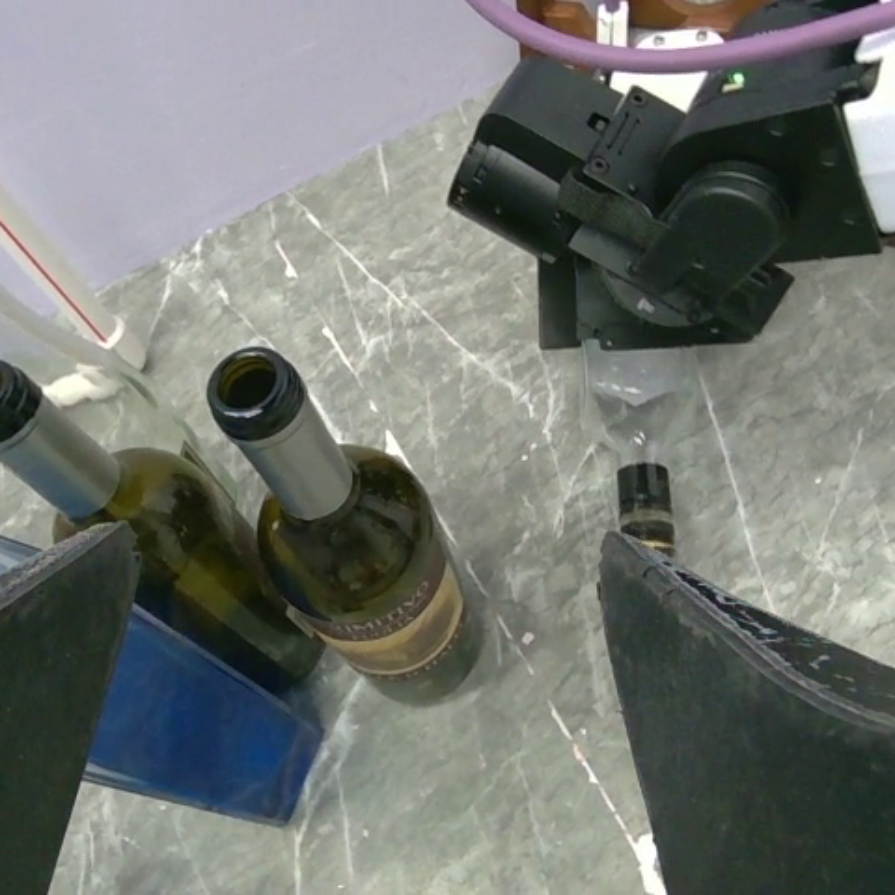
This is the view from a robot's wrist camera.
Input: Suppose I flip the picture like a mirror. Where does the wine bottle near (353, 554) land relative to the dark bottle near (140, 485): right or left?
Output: Left.
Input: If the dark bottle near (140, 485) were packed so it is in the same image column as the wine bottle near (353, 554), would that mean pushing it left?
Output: No.
